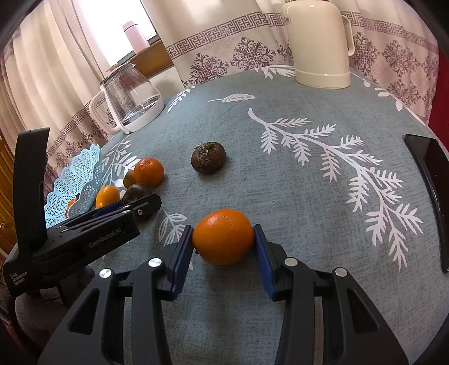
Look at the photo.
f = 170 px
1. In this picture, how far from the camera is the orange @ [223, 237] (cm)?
10.0
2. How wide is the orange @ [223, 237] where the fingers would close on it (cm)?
3.8
